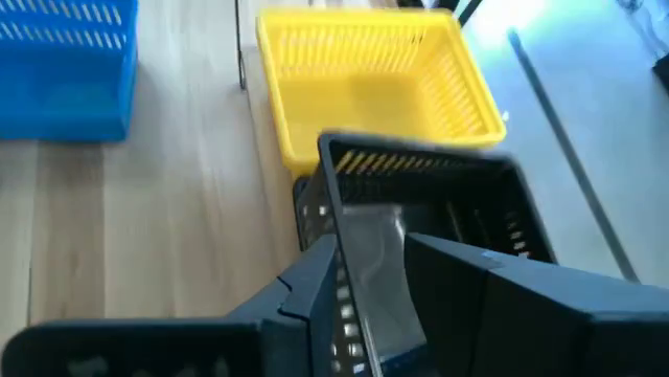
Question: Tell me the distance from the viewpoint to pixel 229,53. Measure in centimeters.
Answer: It's 32.8 centimeters away.

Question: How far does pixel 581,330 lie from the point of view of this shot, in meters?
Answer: Roughly 0.039 meters.

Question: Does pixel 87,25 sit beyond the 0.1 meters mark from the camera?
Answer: yes

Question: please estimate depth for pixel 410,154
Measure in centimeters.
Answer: About 26.4 centimeters.

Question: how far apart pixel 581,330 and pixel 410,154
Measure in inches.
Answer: I get 9.1 inches.

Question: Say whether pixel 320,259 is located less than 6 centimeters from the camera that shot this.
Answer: no

